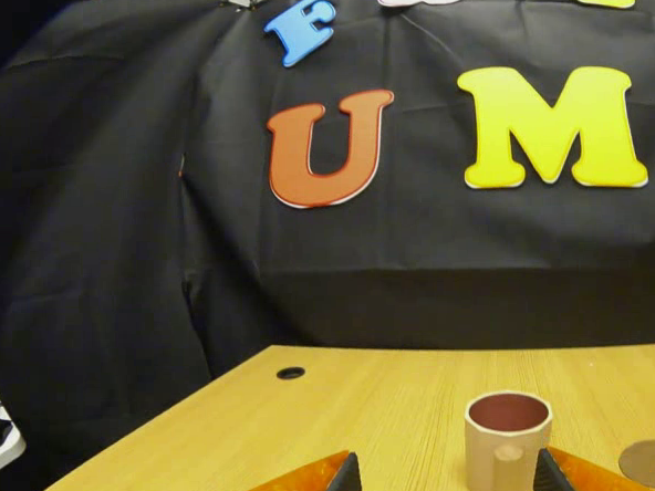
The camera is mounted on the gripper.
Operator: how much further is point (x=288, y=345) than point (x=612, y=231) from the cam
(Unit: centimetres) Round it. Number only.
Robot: 29
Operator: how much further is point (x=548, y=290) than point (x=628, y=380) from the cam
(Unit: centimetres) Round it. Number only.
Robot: 19
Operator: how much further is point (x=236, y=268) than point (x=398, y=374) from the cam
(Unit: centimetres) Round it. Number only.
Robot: 28
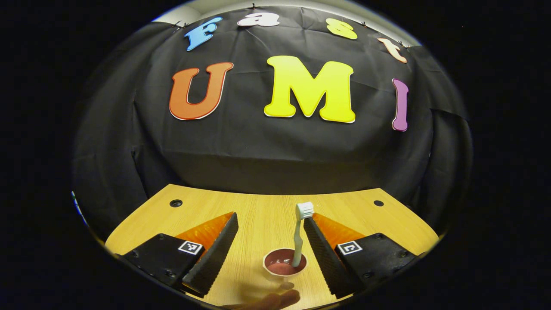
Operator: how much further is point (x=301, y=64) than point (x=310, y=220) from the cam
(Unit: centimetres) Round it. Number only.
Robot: 27
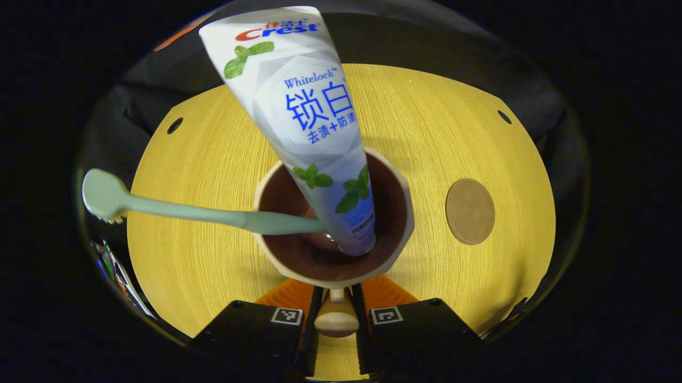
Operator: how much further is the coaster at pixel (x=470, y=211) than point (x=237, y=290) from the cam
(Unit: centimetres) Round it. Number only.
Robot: 3
